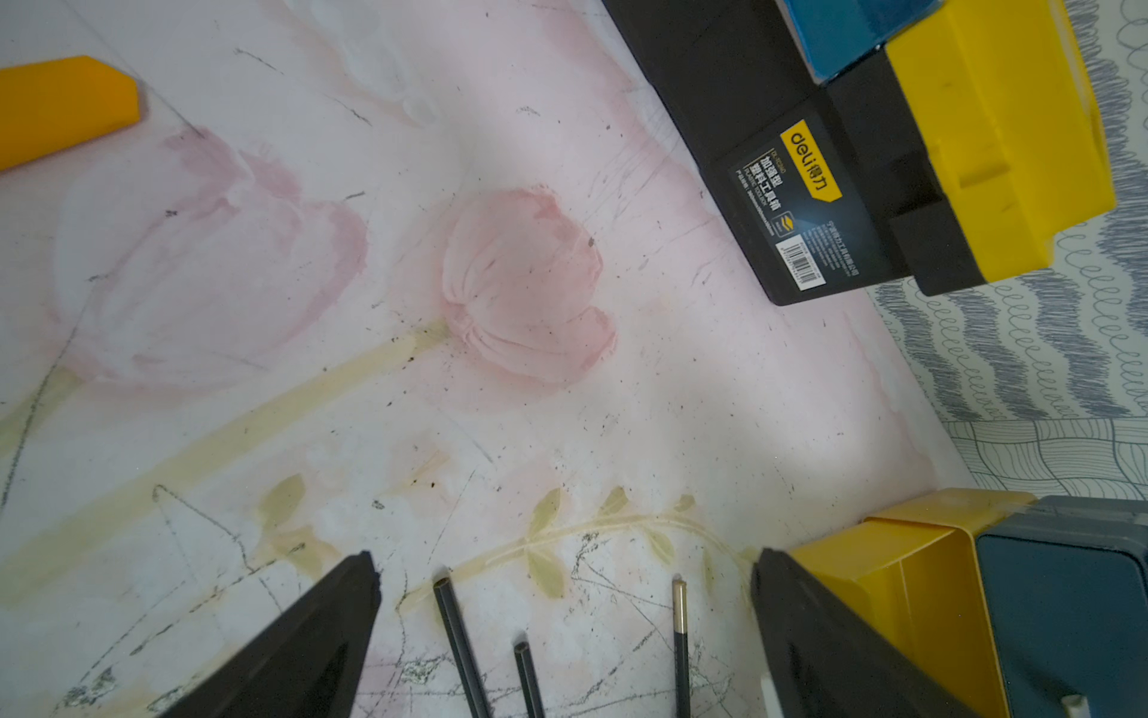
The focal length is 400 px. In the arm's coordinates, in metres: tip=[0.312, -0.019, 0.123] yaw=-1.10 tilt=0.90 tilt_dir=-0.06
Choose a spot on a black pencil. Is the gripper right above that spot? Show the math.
Black pencil: at (444, 592)
Where the gripper would land: (441, 527)
Error right in the picture ≈ 0.003 m
Error up in the picture ≈ -0.024 m
Picture right, in the arm's axes = (cos(yaw), sin(yaw)) = (cos(-1.10), sin(-1.10)) = (0.454, -0.891)
Picture up, in the arm's axes = (-sin(yaw), cos(yaw)) = (0.891, 0.454)
Move = error right × picture right + error up × picture up = 0.003 × (0.454, -0.891) + (-0.024) × (0.891, 0.454) = (-0.020, -0.014) m
Goal = tip + move = (0.312, -0.019) + (-0.020, -0.014) = (0.292, -0.033) m
Length of the move = √((-0.020)² + (-0.014)²) = 0.024 m
Lined up (within 0.02 m)? 0.024 ≥ 0.02, so no
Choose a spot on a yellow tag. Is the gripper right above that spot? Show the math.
Yellow tag: at (799, 140)
Where the gripper would land: (441, 527)
Error right in the picture ≈ 0.191 m
Error up in the picture ≈ 0.216 m
Picture right, in the arm's axes = (cos(yaw), sin(yaw)) = (cos(-1.10), sin(-1.10)) = (0.454, -0.891)
Picture up, in the arm's axes = (-sin(yaw), cos(yaw)) = (0.891, 0.454)
Move = error right × picture right + error up × picture up = 0.191 × (0.454, -0.891) + 0.216 × (0.891, 0.454) = (0.279, -0.072) m
Goal = tip + move = (0.312, -0.019) + (0.279, -0.072) = (0.591, -0.091) m
Length of the move = √(0.279² + (-0.072)²) = 0.288 m
Lined up (within 0.02 m)? 0.288 ≥ 0.02, so no
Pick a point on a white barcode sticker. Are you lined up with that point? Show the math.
White barcode sticker: at (795, 252)
Where the gripper would land: (441, 527)
Error right in the picture ≈ 0.240 m
Error up in the picture ≈ 0.170 m
Picture right, in the arm's axes = (cos(yaw), sin(yaw)) = (cos(-1.10), sin(-1.10)) = (0.454, -0.891)
Picture up, in the arm's axes = (-sin(yaw), cos(yaw)) = (0.891, 0.454)
Move = error right × picture right + error up × picture up = 0.240 × (0.454, -0.891) + 0.170 × (0.891, 0.454) = (0.260, -0.137) m
Goal = tip + move = (0.312, -0.019) + (0.260, -0.137) = (0.572, -0.156) m
Length of the move = √(0.260² + (-0.137)²) = 0.294 m
Lined up (within 0.02 m)? 0.294 ≥ 0.02, so no
